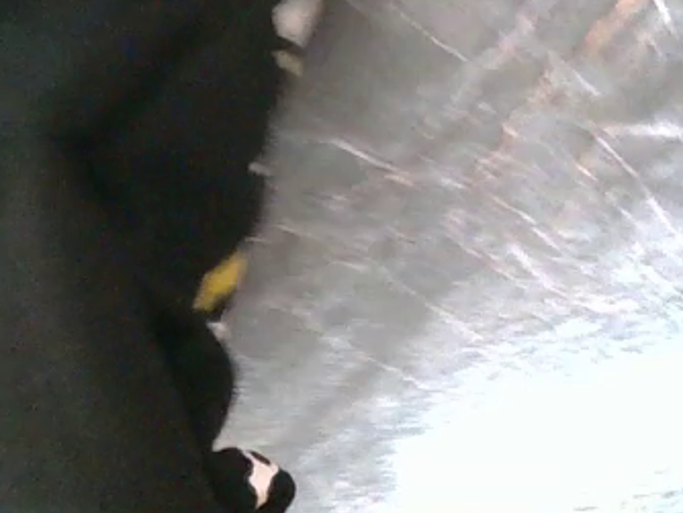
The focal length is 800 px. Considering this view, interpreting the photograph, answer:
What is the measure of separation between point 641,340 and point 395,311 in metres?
0.042

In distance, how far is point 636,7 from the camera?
4.72 inches

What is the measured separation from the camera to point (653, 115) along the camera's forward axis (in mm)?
126

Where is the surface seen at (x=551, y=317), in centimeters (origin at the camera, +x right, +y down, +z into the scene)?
(3.6, 1.1, 14.5)

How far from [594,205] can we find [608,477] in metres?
0.055

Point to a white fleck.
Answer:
(262,485)

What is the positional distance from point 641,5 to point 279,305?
84 millimetres

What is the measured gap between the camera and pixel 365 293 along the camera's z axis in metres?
0.155

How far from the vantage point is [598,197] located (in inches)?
5.25

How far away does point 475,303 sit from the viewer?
14.9 centimetres

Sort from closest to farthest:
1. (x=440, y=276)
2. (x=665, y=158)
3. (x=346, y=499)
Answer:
(x=665, y=158) < (x=440, y=276) < (x=346, y=499)

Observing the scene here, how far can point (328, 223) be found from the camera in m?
0.151

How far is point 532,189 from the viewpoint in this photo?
0.447 feet

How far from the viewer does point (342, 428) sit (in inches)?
6.74

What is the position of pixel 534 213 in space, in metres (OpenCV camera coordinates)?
(0.032, -0.007, 0.138)

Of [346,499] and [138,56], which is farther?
[346,499]

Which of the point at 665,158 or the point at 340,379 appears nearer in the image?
the point at 665,158

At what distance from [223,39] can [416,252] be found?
2.00 inches
